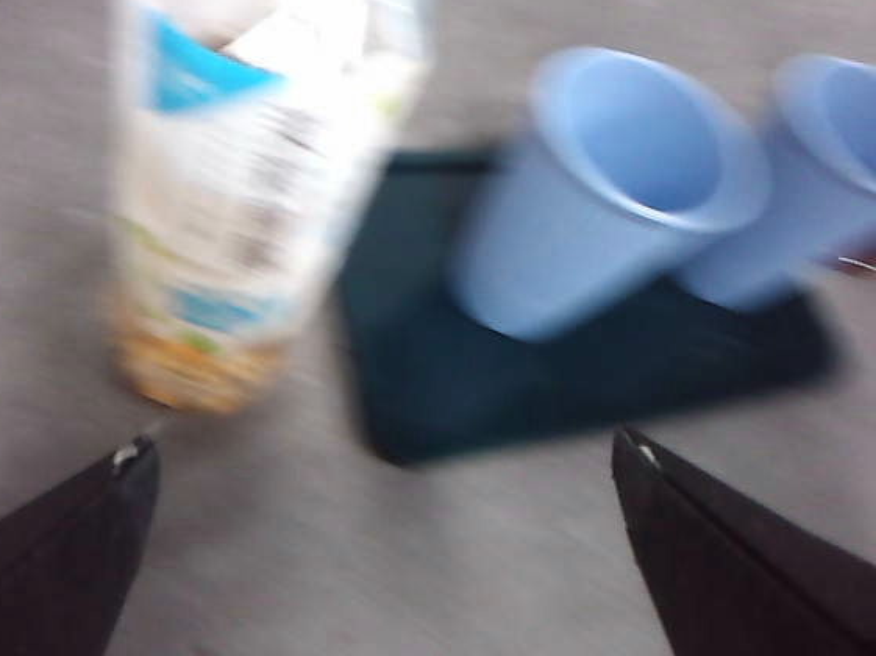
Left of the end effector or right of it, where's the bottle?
The answer is left.

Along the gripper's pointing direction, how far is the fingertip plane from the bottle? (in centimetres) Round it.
Roughly 4 centimeters.

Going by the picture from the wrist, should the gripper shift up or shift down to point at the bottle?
Direction: up.

